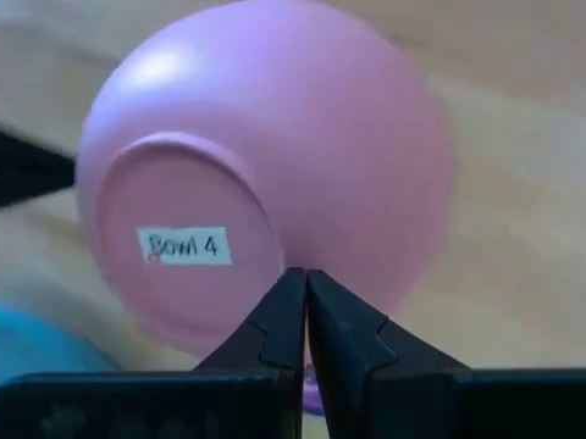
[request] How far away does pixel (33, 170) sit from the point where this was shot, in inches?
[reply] roughly 5.0 inches
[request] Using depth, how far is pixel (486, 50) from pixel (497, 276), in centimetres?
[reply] roughly 9.1 centimetres
